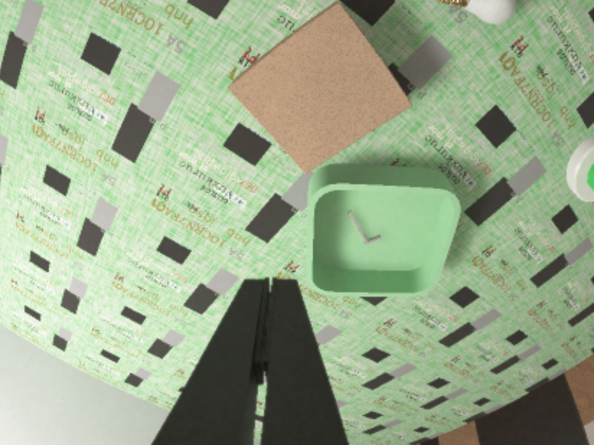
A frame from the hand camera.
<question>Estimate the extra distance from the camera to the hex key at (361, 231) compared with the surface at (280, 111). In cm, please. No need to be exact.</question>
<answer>12</answer>
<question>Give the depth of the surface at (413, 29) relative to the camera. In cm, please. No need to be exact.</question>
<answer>30</answer>
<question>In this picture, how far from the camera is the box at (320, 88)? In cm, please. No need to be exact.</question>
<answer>30</answer>
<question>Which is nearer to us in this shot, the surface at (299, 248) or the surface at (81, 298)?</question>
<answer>surface at (299, 248)</answer>
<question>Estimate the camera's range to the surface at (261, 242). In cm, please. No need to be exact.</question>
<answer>47</answer>
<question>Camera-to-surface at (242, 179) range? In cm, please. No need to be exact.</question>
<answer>41</answer>
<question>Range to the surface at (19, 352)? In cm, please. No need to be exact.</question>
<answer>66</answer>
